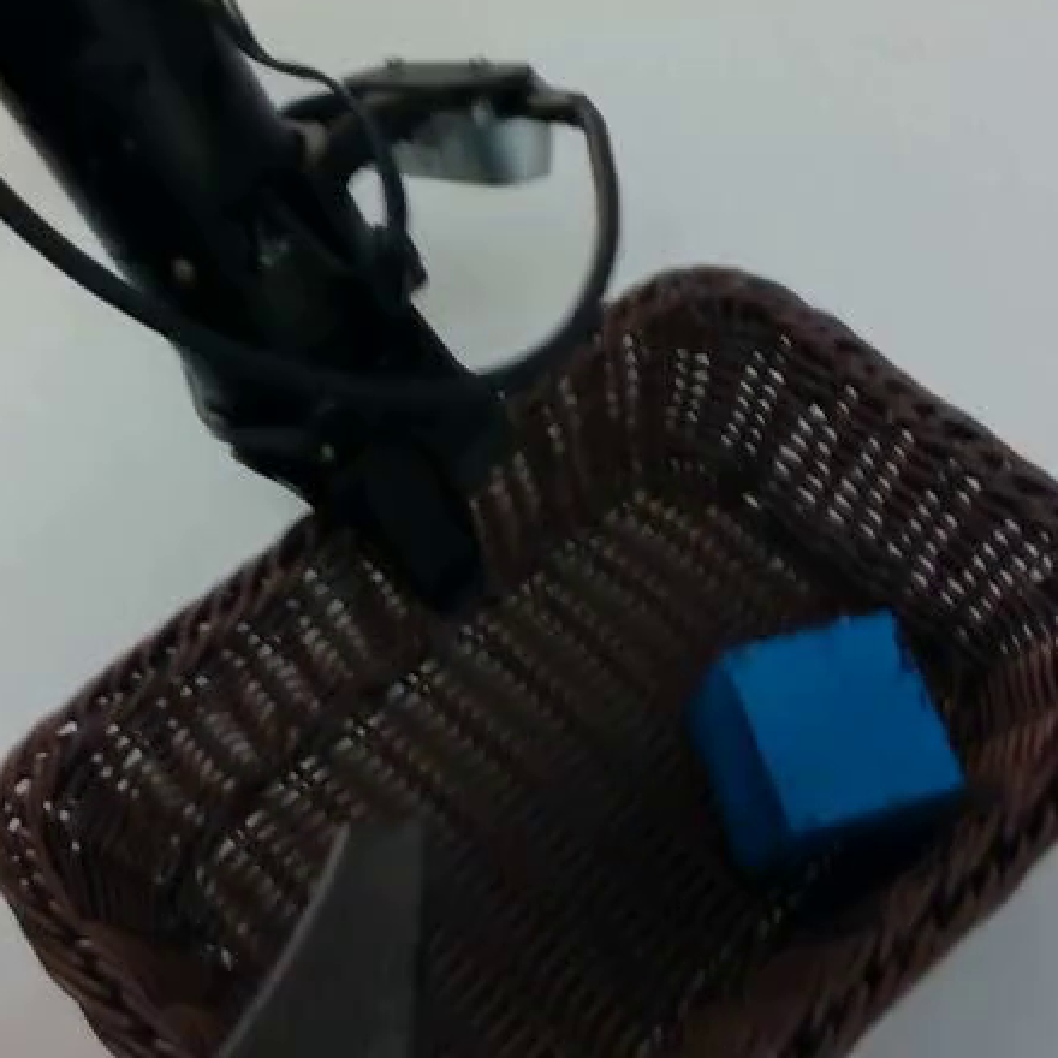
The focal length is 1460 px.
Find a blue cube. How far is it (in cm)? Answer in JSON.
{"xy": [818, 732], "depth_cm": 40.3}
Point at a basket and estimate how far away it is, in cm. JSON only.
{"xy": [727, 479], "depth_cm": 50.2}
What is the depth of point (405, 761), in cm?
46.1
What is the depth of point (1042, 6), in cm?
65.3
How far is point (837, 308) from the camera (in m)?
0.566
